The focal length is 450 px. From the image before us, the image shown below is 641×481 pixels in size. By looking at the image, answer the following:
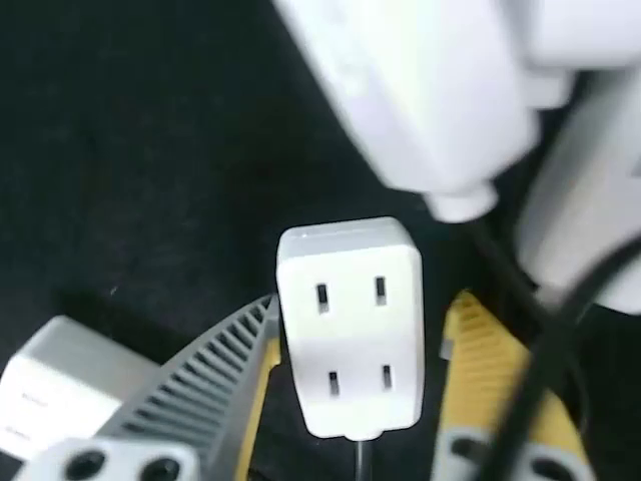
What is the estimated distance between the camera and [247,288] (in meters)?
0.142

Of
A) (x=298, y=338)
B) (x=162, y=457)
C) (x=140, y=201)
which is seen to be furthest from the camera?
(x=140, y=201)

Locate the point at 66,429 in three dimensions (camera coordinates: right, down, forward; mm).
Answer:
(-71, 57, 134)

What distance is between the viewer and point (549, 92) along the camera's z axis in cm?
7.8

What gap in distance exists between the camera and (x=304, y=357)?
0.367 feet

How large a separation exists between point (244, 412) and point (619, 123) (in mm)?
89

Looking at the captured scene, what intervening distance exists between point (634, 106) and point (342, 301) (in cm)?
6.7

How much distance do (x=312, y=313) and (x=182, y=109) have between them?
62mm

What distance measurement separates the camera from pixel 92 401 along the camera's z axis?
0.131 m

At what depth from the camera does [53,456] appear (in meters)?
0.069

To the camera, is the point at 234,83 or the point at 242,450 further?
the point at 234,83

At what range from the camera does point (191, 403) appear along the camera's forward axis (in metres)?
0.087

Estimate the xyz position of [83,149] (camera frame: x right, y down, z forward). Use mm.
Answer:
(-61, -23, 124)

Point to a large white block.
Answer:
[421, 90]

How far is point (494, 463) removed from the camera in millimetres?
72

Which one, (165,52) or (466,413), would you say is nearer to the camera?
(466,413)

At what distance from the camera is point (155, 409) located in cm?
8.5

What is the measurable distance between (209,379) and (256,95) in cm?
7.0

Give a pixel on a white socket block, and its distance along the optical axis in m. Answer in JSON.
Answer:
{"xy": [351, 332], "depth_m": 0.110}
